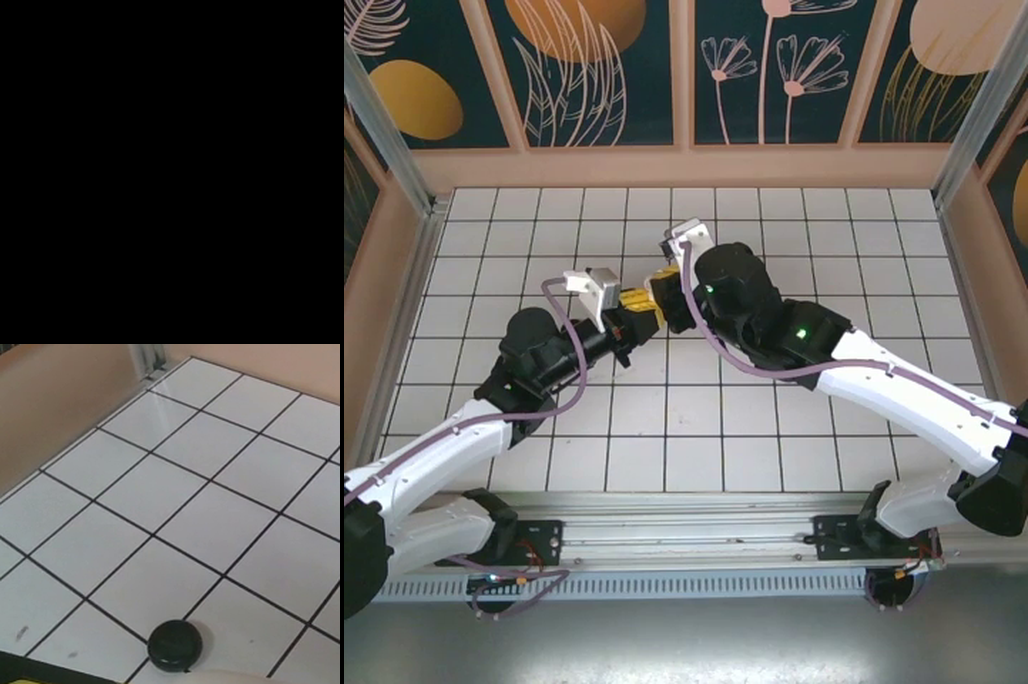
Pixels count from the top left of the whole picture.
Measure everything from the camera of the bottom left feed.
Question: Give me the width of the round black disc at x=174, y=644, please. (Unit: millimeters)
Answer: 48 mm.

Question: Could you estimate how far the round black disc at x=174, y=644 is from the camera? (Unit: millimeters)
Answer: 452 mm.

